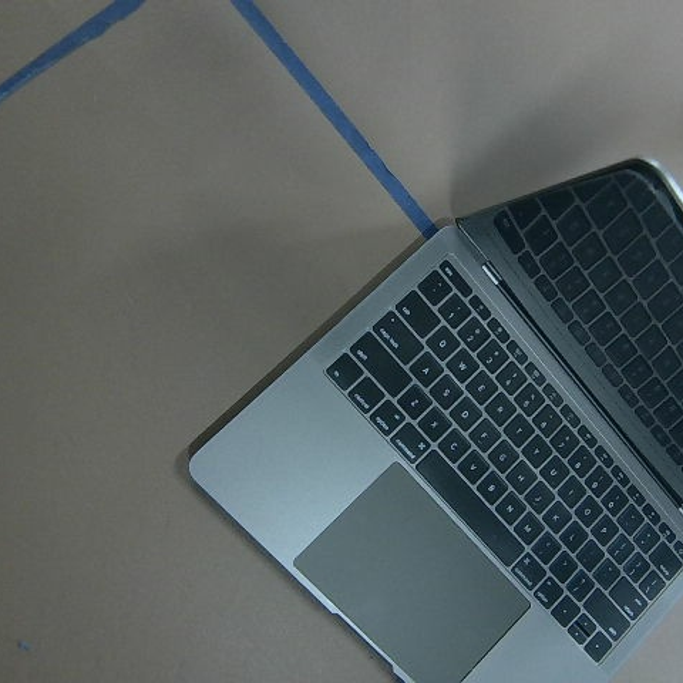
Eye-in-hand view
- Along the viewing direction, how far away is the dark keyboard located at (438, 376) (cm)?
- 41.3 cm
- Any idea how wide the dark keyboard located at (438, 376) is (cm)?
- 10.1 cm
